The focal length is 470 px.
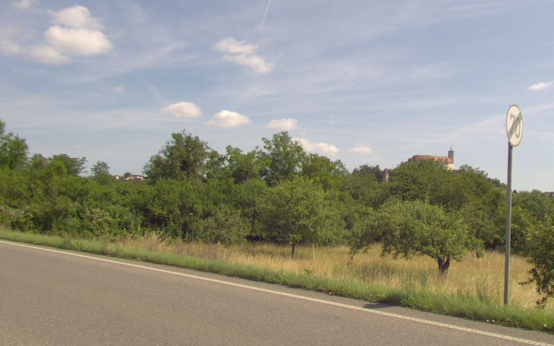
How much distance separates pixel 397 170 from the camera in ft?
233

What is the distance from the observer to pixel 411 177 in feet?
220

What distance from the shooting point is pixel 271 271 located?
21.0m

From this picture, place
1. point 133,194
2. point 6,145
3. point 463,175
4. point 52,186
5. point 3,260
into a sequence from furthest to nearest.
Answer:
point 463,175
point 6,145
point 133,194
point 52,186
point 3,260

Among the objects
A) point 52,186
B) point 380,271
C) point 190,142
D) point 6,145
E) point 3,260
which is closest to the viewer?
point 3,260

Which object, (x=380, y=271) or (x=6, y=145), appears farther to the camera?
(x=6, y=145)

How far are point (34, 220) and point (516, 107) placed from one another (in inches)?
1380

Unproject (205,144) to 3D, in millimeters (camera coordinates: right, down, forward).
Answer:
(-6726, -2664, 47051)

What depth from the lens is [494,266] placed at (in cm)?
2769

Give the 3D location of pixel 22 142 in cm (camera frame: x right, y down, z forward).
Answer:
(-2599, -304, 5212)

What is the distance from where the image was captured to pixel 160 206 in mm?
39358

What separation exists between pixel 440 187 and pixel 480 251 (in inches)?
1488

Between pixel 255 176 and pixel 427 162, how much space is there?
106 feet

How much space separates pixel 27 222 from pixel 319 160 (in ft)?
107

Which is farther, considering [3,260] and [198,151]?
[198,151]

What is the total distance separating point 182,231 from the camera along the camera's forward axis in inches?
1594

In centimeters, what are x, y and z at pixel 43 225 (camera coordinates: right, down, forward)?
(-1600, 358, 3468)

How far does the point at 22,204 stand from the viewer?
3767 cm

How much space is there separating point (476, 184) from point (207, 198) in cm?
4099

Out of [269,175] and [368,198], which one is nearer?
[269,175]

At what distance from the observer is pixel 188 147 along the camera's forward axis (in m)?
48.7

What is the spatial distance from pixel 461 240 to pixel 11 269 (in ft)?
56.0

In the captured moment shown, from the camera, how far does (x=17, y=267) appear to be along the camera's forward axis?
422 inches
